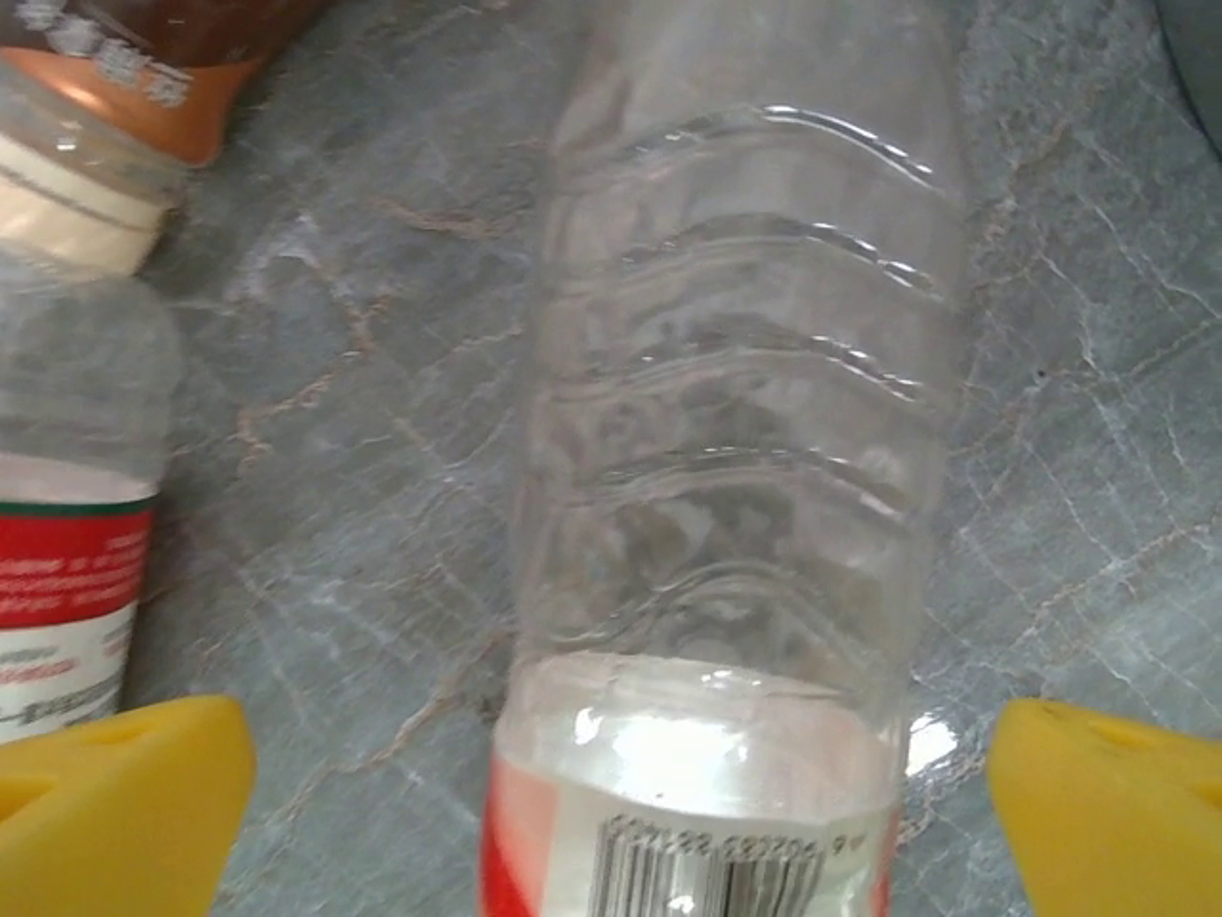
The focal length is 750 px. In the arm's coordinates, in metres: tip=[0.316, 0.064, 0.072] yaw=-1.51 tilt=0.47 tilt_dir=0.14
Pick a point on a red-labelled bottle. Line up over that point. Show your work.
Red-labelled bottle: at (69, 554)
Going straight down, the gripper lands at: (621, 733)
Gap right in the picture ≈ -0.085 m
Gap up in the picture ≈ 0.019 m
Picture right, in the arm's axes = (cos(yaw), sin(yaw)) = (cos(-1.51), sin(-1.51)) = (0.061, -0.998)
Picture up, in the arm's axes = (-sin(yaw), cos(yaw)) = (0.998, 0.061)
Move = gap right × picture right + gap up × picture up = -0.085 × (0.061, -0.998) + 0.019 × (0.998, 0.061) = (0.014, 0.086) m
New position = tip + move = (0.316, 0.064) + (0.014, 0.086) = (0.330, 0.150) m
Length of the move = √(0.014² + 0.086²) = 0.087 m
Lined up before moving (within 0.02 m)? 0.087 ≥ 0.02, so no
